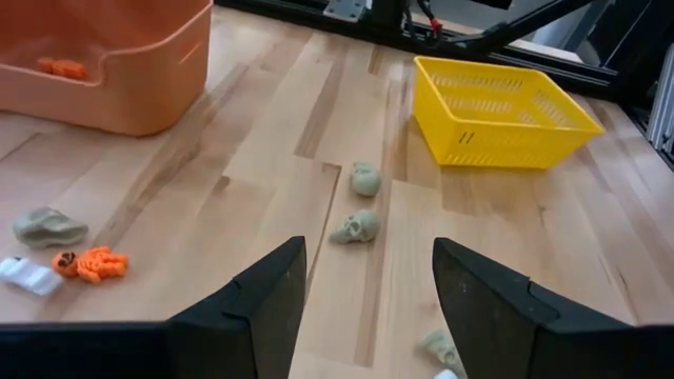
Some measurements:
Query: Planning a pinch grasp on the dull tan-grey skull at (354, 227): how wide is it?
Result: approximately 0.019 meters
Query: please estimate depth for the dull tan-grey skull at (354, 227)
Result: approximately 0.232 meters
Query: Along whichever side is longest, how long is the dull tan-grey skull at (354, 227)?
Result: approximately 0.030 meters
